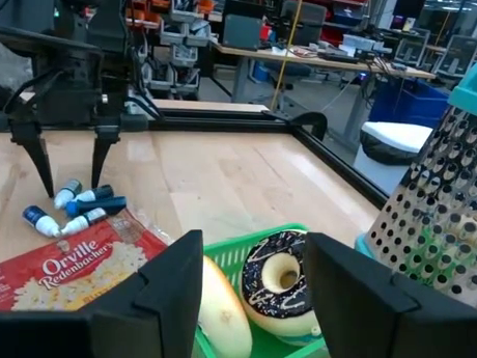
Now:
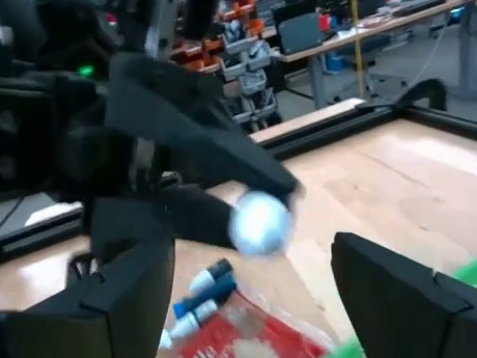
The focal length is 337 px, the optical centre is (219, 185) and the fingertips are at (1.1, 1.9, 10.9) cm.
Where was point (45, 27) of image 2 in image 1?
out of view
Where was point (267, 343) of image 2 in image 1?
[140, 249]
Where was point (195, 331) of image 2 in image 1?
[83, 228]
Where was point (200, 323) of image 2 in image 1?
[90, 223]
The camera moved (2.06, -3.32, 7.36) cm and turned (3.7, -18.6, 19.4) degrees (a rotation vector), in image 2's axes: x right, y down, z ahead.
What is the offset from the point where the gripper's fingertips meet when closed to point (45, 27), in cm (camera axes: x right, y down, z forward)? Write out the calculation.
Same point in image 1: out of view, so can't triangulate
Estimated depth ≈ 18.3 cm
Right of the camera ≈ -9.6 cm
Down from the camera ≈ -8.7 cm
From the fingertips = (right, down, depth) − fingertips = (-9.6, -8.7, 18.3) − (1.1, 1.9, 10.9) = (-10.7, -10.6, 7.4) cm
Between the fingers? no
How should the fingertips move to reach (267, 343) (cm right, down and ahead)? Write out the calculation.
Same point in image 1: (140, 249)
Lens distortion: small
Corrected for the turn = (140, 249) rotated by (-3.7, 18.6, -19.4) degrees = (278, 275)
Shift in y = 275 − 343 = -68 px
Pixels from centre = 275 − 185 = 90 px
Depth = (focal length × move down − pixels from centre × move ahead) ÷ shift = (337 × (-3.32) − 90 × 7.36) ÷ (-68) = (-1118.84 − 662.4) ÷ (-68) = -1781.24 ÷ (-68) = 26.2 cm
Right of the camera = (x − centre x) × depth ÷ focal length = (267 − 219) × 26.2 ÷ 337 = 3.7 cm
Down from the camera = (y − centre y) × depth ÷ focal length = (343 − 185) × 26.2 ÷ 337 = 12.3 cm
From the fingertips = (right, down, depth) − fingertips = (3.7, 12.3, 26.2) − (1.1, 1.9, 10.9) = (2.6, 10.4, 15.3) cm
Between the fingers? no
